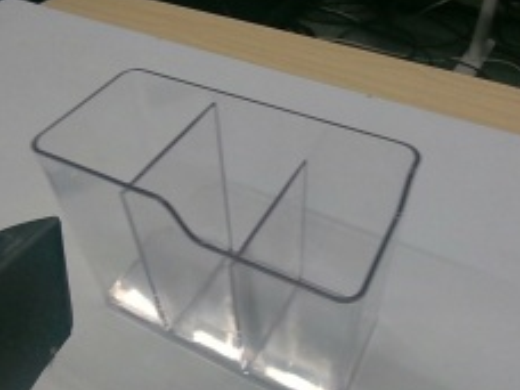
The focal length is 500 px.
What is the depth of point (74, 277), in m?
0.262
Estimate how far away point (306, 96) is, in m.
0.374
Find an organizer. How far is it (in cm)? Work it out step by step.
Location: (231, 197)
Opposite edges: (175, 338), (242, 99)
Size in pixels = √((242 − 175)² + (338 − 99)²) = 248 px
Real size ≈ 11.1 cm
Distance from the camera = focal length × real size / size in pixels = 500 × 11.1 / 248 = 22.4 cm
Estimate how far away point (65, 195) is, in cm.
18.5
